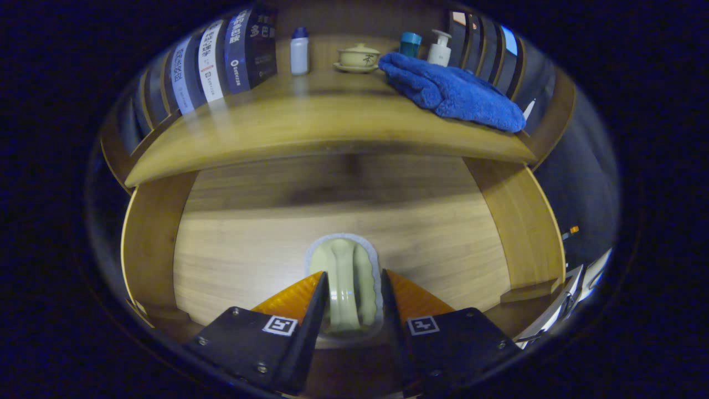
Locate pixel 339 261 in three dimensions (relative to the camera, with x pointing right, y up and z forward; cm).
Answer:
(-1.5, -5.1, 14.3)

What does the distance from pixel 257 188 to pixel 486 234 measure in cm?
33.4

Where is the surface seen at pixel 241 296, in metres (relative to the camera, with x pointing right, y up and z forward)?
(-0.133, -0.117, 0.150)

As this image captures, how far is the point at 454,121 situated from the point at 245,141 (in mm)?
190

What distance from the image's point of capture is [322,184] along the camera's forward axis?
0.234 m

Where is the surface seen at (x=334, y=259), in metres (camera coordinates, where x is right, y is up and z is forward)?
(-0.019, -0.050, 0.146)

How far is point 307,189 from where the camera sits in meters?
0.229

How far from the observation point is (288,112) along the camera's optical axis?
0.128 meters

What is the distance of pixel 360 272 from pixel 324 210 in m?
0.102

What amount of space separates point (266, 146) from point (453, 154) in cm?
14.1

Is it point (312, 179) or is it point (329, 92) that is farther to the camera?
point (312, 179)

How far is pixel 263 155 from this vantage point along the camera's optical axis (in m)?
0.105

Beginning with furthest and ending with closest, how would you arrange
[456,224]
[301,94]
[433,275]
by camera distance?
[456,224] → [433,275] → [301,94]

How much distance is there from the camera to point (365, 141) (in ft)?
0.367

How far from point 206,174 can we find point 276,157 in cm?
24.9

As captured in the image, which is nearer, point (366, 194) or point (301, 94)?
point (301, 94)

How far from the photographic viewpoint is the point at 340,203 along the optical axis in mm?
222

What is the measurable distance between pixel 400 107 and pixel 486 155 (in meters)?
0.098

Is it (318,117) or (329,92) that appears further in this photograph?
(329,92)

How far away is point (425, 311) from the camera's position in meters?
0.078

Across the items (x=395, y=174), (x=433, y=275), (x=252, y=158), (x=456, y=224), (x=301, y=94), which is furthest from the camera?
(x=395, y=174)

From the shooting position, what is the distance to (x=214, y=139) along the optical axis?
0.346ft

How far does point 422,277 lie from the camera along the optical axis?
17.9 centimetres
